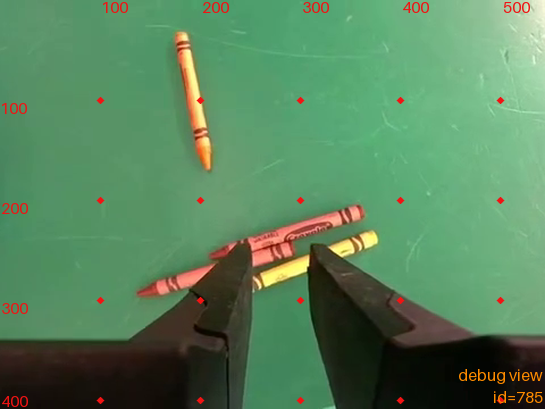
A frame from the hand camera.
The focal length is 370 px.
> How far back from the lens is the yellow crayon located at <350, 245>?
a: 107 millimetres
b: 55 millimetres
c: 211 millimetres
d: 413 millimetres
c
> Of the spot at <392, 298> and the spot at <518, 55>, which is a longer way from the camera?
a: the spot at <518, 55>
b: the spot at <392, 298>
a
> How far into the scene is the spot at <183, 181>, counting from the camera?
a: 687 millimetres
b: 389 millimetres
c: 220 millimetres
c
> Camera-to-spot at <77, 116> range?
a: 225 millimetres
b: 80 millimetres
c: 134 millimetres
a
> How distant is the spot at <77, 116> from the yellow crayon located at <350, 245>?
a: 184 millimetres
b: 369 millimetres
a
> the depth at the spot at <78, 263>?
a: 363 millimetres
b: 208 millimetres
b
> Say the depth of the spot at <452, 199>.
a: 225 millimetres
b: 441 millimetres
a
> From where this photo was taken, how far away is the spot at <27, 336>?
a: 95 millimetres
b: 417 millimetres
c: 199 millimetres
c
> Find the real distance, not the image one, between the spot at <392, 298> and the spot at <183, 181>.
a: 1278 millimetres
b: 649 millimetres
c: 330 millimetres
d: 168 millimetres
d
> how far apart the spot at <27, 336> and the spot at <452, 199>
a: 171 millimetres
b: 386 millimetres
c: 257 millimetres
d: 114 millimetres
c
